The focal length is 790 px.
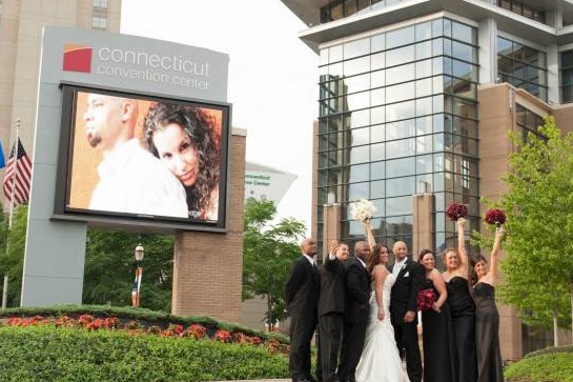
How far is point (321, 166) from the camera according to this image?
54.3 m

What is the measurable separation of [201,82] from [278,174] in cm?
4973

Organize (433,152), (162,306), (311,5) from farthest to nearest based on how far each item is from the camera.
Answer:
(311,5) → (433,152) → (162,306)

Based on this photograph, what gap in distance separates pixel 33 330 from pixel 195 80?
411 inches

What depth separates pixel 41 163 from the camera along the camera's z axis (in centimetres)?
1957

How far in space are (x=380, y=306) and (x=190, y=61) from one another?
11770mm

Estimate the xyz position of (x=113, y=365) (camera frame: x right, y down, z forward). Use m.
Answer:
(-2.75, 2.77, 12.37)

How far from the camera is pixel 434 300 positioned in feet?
39.6

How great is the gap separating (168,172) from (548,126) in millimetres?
12493

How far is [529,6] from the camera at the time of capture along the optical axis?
184 ft

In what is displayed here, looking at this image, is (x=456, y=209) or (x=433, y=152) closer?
(x=456, y=209)

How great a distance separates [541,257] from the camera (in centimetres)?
2327

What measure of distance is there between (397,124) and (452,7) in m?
7.95

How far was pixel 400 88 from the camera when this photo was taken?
166 feet

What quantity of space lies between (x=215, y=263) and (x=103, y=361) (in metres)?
8.63

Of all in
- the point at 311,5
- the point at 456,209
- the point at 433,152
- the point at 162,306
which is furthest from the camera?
the point at 311,5

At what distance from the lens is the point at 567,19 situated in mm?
57986

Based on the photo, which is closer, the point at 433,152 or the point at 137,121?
the point at 137,121

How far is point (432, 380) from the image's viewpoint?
12128mm

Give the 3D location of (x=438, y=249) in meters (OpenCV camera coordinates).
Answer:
(8.88, 3.45, 46.74)

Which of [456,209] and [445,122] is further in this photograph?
[445,122]

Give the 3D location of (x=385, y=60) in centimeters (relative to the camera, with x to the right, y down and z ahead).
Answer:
(634, -839, 5173)

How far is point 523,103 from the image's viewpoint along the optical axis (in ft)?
166
